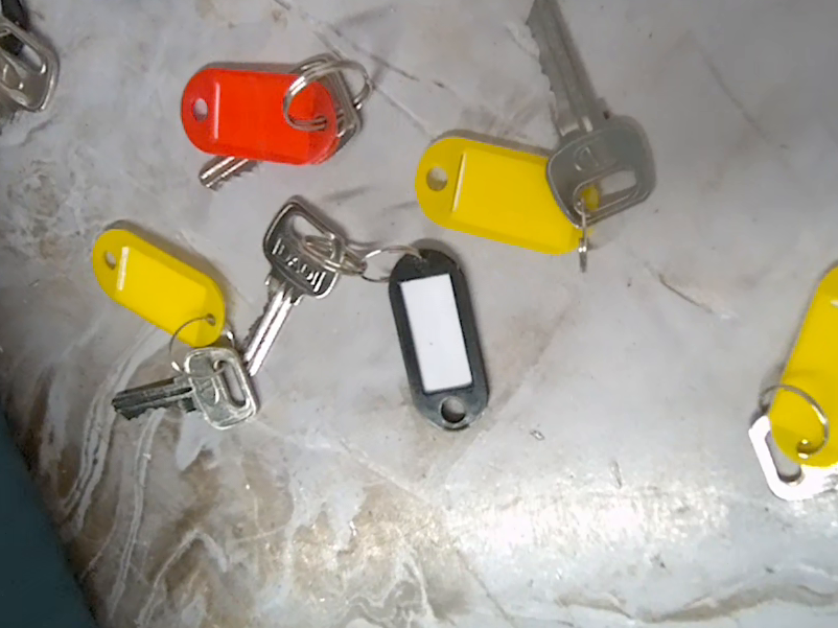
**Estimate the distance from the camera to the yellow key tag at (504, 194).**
approx. 7.1 in

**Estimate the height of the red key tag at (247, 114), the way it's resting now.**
approx. 0.6 in

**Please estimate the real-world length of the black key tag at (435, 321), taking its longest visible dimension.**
approx. 1.9 in

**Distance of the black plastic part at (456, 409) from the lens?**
approx. 7.8 in

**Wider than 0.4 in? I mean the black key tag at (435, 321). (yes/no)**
yes

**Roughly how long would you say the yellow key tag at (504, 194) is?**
approx. 1.5 in

